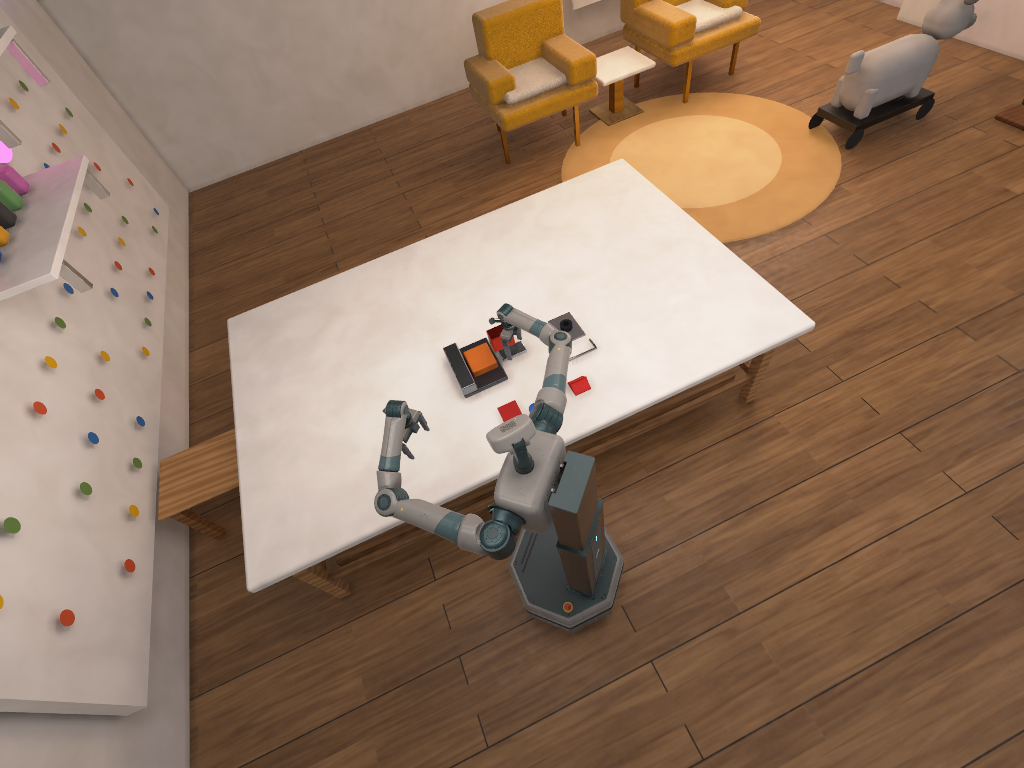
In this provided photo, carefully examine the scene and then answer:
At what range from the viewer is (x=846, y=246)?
3.743 meters

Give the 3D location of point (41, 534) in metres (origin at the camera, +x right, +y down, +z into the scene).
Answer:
(-2.041, 0.653, 2.123)

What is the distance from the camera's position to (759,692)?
2.271 m

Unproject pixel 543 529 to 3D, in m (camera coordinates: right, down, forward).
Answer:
(0.109, 0.505, 1.698)

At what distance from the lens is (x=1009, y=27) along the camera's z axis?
15.432 ft

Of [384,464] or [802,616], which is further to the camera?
[802,616]

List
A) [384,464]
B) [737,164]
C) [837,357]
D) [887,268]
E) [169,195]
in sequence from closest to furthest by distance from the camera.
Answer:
[384,464]
[837,357]
[887,268]
[737,164]
[169,195]

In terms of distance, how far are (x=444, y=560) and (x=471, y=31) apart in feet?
20.136

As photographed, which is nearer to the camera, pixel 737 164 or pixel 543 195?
pixel 543 195

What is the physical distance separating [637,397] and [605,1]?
250.00 inches

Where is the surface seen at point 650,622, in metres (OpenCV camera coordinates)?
(0.710, 1.223, 2.509)

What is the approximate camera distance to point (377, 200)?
5.200 m

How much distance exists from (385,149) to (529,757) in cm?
594.6

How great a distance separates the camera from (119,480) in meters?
2.695

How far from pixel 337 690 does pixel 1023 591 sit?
3411 millimetres

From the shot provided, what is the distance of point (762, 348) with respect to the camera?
2.442 meters

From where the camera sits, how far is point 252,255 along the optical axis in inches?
196.78

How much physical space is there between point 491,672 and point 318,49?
20.843 ft

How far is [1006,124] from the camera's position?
4.238 m

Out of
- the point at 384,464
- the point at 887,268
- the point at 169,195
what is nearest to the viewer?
the point at 384,464

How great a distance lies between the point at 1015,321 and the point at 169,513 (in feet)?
17.489

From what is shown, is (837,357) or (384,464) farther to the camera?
(837,357)

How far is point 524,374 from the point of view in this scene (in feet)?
8.488
